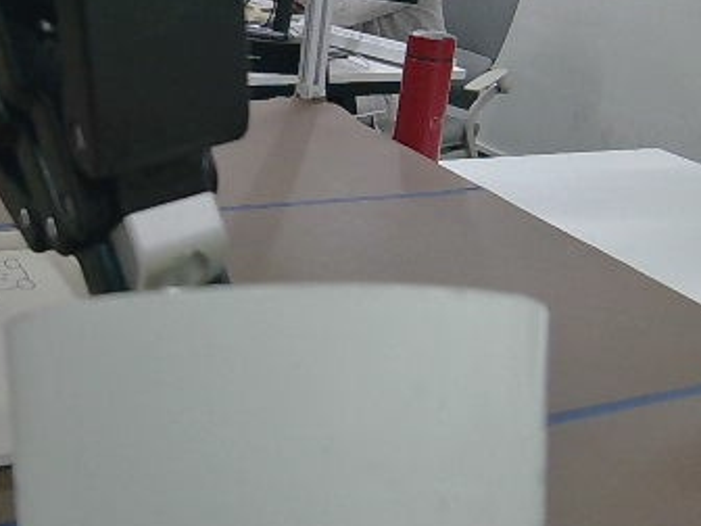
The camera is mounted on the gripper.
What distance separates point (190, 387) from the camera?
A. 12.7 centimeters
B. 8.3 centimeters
A. 12.7 centimeters
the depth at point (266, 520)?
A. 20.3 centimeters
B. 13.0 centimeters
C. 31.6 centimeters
B. 13.0 centimeters
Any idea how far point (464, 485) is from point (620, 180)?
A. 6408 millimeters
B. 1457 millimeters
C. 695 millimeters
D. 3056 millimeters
B. 1457 millimeters
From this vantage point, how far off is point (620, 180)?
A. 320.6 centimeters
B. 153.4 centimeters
B. 153.4 centimeters
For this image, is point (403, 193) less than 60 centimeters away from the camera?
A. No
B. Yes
A. No
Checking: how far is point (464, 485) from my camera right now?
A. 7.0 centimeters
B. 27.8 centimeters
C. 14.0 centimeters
C. 14.0 centimeters
